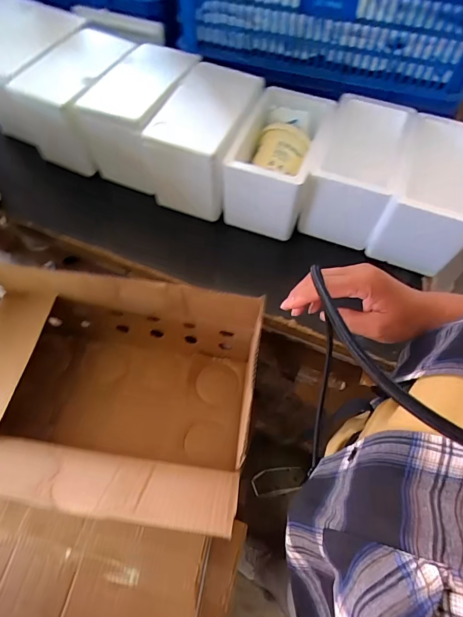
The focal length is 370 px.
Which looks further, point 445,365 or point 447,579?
point 445,365

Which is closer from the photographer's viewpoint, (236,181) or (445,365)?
(445,365)

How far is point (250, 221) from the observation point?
2.413 feet

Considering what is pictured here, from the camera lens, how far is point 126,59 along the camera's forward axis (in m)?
0.775

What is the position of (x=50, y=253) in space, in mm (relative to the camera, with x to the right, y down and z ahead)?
(-406, -124, 827)

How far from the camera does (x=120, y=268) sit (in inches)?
29.39

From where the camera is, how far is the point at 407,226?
61.9cm

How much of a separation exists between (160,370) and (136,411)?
0.319ft

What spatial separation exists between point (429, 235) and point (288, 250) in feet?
0.826

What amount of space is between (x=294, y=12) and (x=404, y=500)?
735mm

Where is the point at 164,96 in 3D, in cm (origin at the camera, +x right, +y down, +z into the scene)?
(-12.2, -38.3, 66.7)

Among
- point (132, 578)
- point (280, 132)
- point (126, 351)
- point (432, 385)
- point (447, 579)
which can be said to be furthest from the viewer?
point (126, 351)

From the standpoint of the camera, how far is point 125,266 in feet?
2.390

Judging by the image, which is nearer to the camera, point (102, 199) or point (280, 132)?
point (280, 132)

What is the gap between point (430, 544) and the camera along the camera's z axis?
7.06 inches

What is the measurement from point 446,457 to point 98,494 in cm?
41.1

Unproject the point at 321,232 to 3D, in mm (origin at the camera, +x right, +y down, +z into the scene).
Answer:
(176, -150, 721)

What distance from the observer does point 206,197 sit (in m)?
0.738

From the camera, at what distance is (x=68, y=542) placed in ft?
2.079

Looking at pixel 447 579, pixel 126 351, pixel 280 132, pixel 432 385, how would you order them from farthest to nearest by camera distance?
pixel 126 351 > pixel 280 132 > pixel 432 385 > pixel 447 579

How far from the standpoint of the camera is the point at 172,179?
71.9 centimetres

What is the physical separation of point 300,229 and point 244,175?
0.167m

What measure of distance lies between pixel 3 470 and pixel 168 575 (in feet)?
1.080
